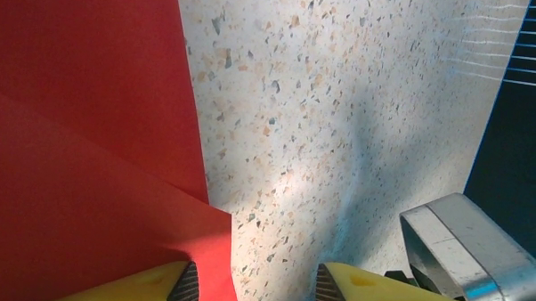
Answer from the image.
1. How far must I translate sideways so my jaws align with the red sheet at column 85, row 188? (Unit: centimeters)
It's 3.2 cm left.
